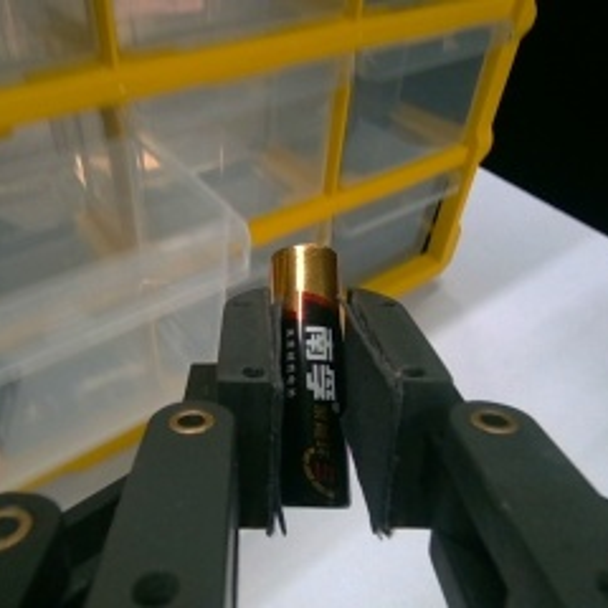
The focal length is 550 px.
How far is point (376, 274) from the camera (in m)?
0.415
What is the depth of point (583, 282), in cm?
45.3
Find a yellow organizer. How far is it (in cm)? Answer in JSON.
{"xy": [409, 51], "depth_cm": 27.8}
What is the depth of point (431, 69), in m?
0.309
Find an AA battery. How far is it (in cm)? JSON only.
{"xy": [305, 285], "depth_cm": 9.4}
